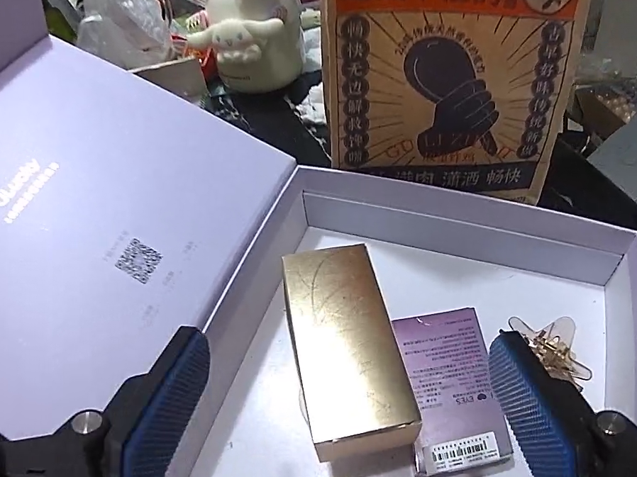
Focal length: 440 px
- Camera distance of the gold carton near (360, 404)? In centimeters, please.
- about 16.2 cm
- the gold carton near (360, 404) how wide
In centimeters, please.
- about 4.3 cm
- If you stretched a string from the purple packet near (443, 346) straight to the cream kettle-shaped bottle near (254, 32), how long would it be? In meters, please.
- about 0.304 m
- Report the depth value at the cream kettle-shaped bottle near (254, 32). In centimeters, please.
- about 36.1 cm
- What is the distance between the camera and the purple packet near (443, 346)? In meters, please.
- about 0.224 m
